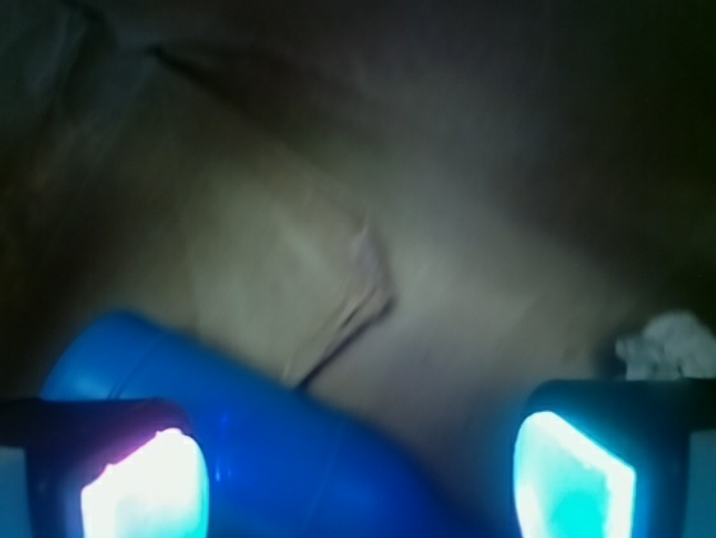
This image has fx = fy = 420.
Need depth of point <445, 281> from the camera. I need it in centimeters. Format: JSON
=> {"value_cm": 10.3}
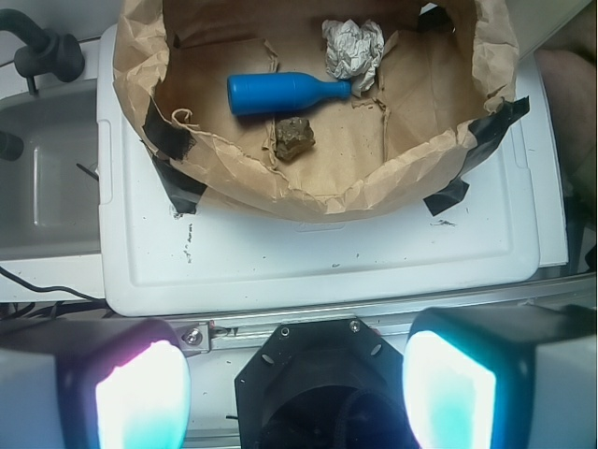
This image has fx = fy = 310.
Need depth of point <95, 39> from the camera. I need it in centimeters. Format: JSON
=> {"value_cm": 31.0}
